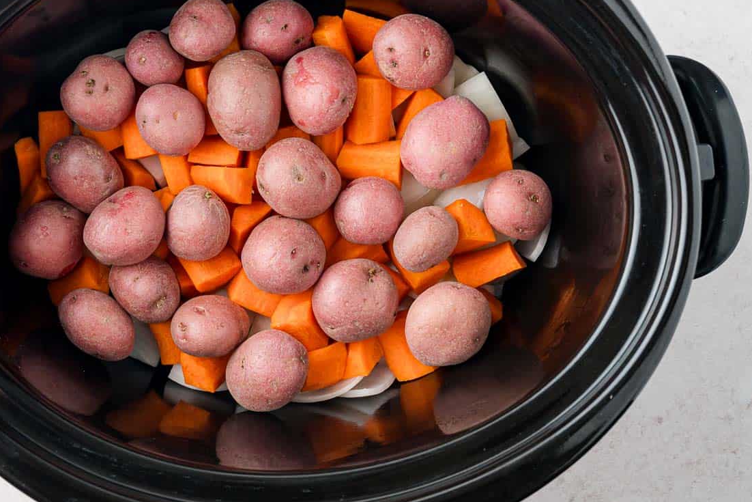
The slow cooker handle at (715, 161) lies at roughly 490 mm from the camera.
Along the camera's viewing axis, the diced carrot at (486, 264) is 547 mm out.
From the viewpoint of this photo, the whole baby potato at (244, 100) is 523 mm away.
The point at (433, 231) sits 523 mm from the camera.
Along the camera's viewing axis, the point at (136, 235) is 528 mm out.
